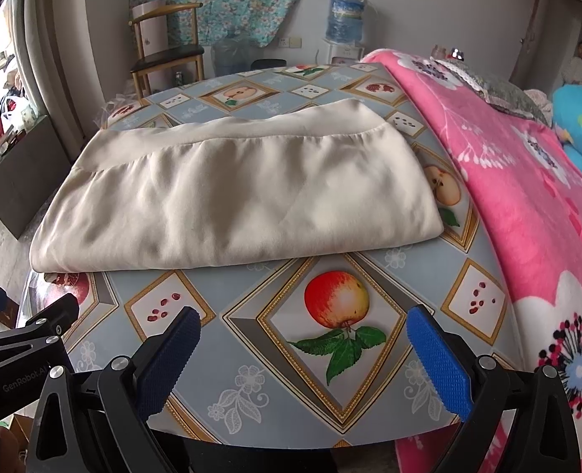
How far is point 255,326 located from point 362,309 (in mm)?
89

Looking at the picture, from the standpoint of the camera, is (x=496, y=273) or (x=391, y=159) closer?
(x=496, y=273)

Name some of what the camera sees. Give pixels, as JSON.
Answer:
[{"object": "pink floral blanket", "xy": [526, 214]}]

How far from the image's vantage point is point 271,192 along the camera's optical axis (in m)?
0.25

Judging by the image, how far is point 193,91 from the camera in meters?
0.48

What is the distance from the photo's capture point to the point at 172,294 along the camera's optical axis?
0.21m

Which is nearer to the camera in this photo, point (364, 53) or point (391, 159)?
point (391, 159)

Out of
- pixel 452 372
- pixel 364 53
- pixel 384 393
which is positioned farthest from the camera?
pixel 364 53

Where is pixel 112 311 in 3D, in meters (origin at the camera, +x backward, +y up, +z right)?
(-0.191, -0.069, -0.169)

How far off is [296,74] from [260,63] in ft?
3.95

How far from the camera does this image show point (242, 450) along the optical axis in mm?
143

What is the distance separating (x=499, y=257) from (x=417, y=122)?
25.3 centimetres

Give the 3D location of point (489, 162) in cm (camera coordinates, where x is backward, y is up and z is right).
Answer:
(-30.9, 12.0, 31.6)

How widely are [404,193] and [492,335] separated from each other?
16.9cm

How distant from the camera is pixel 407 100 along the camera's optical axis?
41.6cm

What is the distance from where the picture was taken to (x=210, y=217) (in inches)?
8.57

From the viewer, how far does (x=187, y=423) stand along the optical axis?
0.15 meters

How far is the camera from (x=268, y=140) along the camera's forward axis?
276mm
